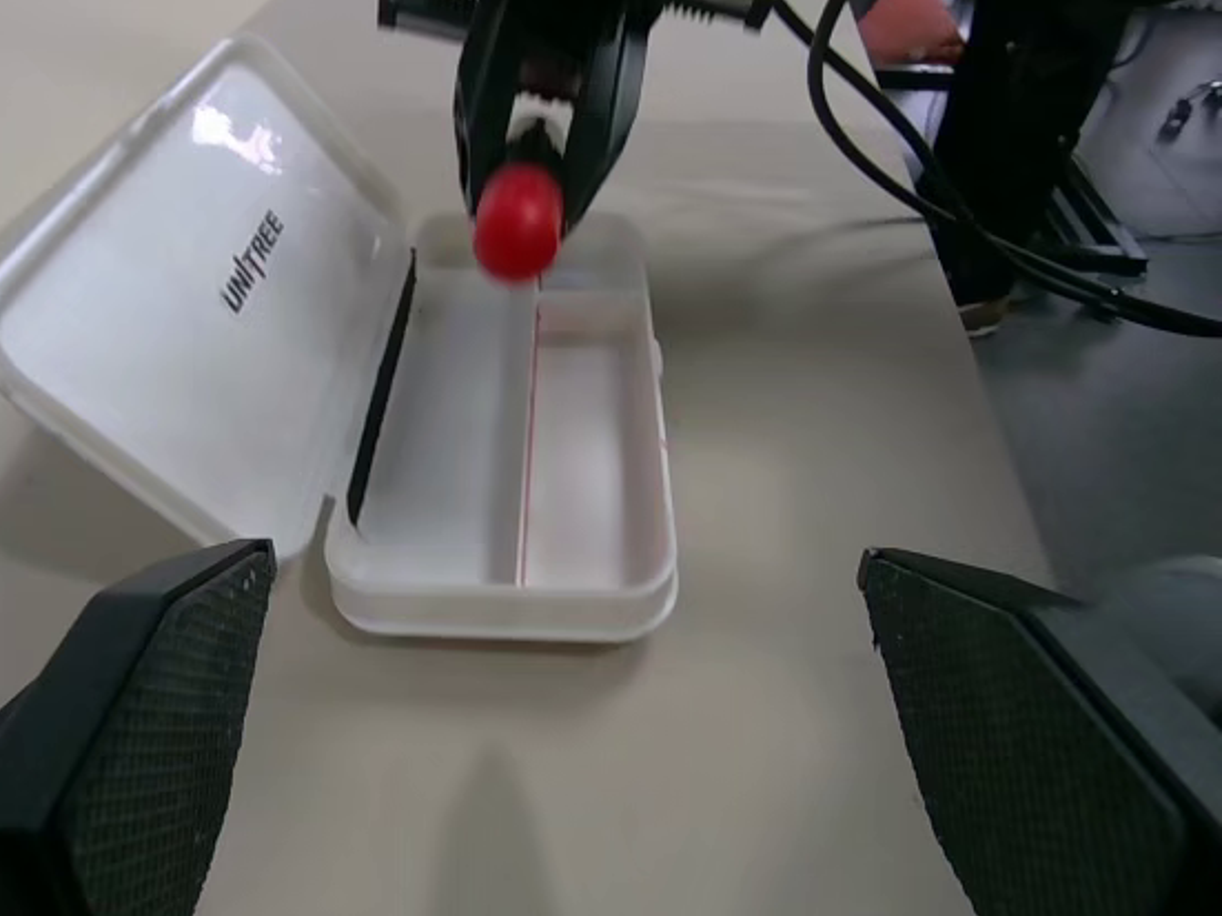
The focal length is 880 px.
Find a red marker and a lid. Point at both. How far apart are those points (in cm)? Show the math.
Red marker: at (520, 207), depth ≈ 20.6 cm
Lid: at (189, 318), depth ≈ 21.8 cm
Offset in the image plane ≈ 8.6 cm
Depth offset = 21.8 − 20.6 = 1.2 cm
Distance = √(offset in the image plane² + depth offset²) = √(8.6² + 1.2²) = 8.7 cm
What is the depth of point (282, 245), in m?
0.26
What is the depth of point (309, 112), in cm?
28.2
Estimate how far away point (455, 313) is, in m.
0.29
